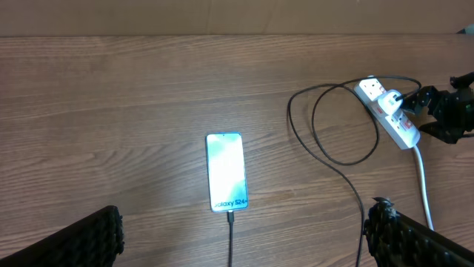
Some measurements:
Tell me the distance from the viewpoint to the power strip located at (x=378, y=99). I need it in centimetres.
58cm

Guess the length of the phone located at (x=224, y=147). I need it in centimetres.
16cm

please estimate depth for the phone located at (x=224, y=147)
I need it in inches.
20in

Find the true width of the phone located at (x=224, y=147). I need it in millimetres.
75mm

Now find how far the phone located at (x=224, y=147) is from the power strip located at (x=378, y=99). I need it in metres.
0.39m

